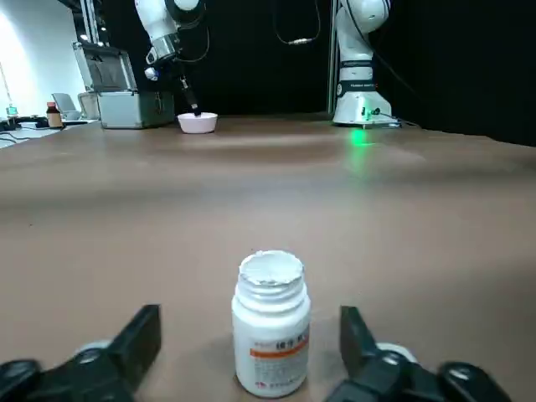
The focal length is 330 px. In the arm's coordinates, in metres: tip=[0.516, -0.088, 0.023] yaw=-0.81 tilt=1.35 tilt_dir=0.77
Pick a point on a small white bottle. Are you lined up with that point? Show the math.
Small white bottle: at (270, 301)
Where the gripper would land if lowered straight down: (252, 311)
Gap right in the image: about 0.010 m
Gap up in the image: about -0.022 m (as if seen from straight overhead; perspective puts the point's pixel above the landing spot)
Image right, in the arm's axes = (cos(yaw), sin(yaw)) = (cos(-0.81), sin(-0.81)) = (0.689, -0.724)
Image up, in the arm's axes = (-sin(yaw), cos(yaw)) = (0.724, 0.689)
Move = gap right * image right + gap up * image up = 0.010 * (0.689, -0.724) + (-0.022) * (0.724, 0.689) = (-0.009, -0.022) m
Goal = tip + move = (0.516, -0.088) + (-0.009, -0.022) = (0.507, -0.110) m
Length of the move = sqrt((-0.009)^2 + (-0.022)^2) = 0.024 m
Lined up (within 0.02 m)? 0.024 >= 0.02, so no
